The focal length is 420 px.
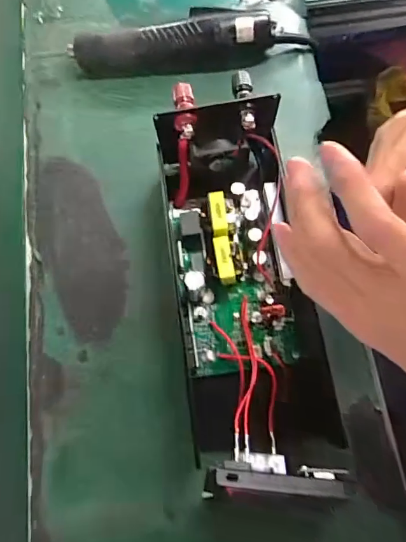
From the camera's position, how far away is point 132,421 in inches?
13.93

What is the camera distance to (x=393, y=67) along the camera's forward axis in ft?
3.158

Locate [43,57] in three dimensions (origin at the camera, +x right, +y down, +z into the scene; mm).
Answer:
(-170, -227, 425)

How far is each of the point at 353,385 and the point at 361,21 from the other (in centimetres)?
40.8

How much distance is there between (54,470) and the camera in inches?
13.12

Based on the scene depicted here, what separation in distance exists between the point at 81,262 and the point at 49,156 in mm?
116

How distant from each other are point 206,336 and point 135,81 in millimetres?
268

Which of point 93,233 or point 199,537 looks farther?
point 93,233

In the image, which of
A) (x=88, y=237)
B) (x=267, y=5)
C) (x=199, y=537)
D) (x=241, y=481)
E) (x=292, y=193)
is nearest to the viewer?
(x=292, y=193)

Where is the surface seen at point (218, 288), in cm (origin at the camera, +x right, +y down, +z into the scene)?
(1.3, 1.4, 36.0)

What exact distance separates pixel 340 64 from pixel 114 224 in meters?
0.862

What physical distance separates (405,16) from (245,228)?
1.123 ft

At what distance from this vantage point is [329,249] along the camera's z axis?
0.703 feet

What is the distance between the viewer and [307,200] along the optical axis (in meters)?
0.217

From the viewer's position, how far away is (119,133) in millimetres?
408

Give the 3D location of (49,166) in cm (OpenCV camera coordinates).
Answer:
(-14.9, -10.2, 39.8)

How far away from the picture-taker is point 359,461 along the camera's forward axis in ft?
1.091

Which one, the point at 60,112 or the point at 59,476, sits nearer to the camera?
the point at 59,476

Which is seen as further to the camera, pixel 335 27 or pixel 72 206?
pixel 335 27

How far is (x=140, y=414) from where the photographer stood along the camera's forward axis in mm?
356

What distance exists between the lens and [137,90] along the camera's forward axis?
0.419 meters

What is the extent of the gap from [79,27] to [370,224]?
1.368ft

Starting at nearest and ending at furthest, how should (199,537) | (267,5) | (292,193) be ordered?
(292,193) → (199,537) → (267,5)
